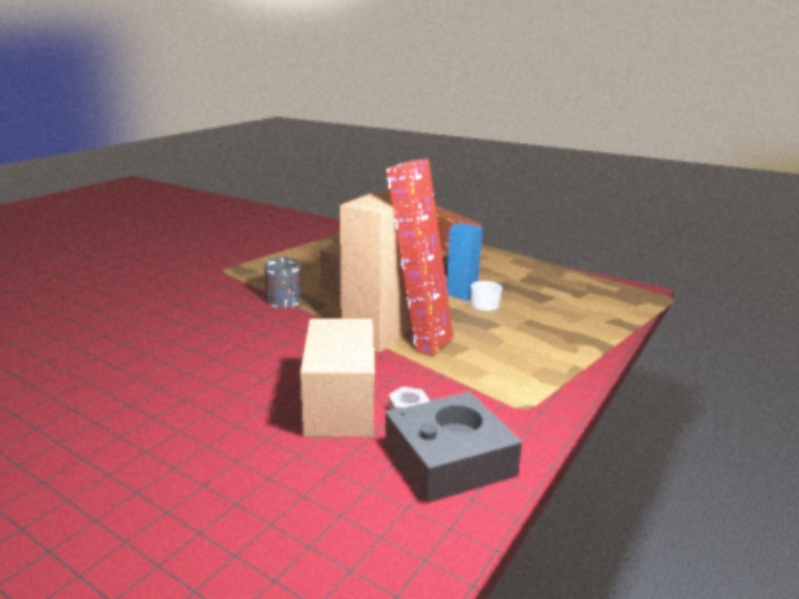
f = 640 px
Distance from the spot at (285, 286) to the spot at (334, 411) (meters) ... 0.331
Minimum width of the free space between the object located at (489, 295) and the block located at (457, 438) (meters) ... 0.295
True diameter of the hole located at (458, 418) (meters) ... 0.047
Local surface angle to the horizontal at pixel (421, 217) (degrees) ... 79
